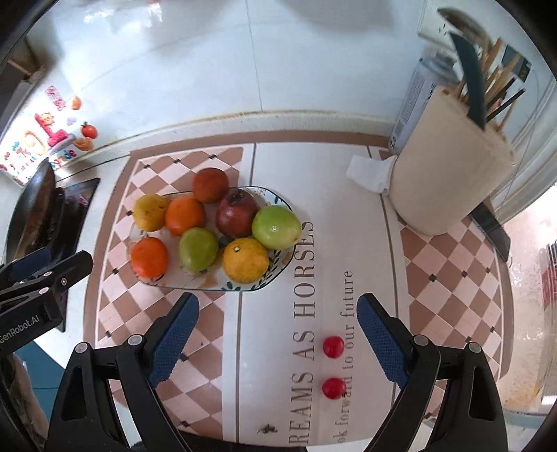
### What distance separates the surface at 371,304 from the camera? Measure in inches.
3.7 inches

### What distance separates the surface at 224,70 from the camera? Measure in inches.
11.0 inches

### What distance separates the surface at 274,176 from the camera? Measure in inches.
14.4 inches

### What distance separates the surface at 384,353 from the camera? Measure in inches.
2.9 inches

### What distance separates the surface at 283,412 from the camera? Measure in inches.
8.7 inches

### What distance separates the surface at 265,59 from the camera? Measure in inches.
10.4 inches

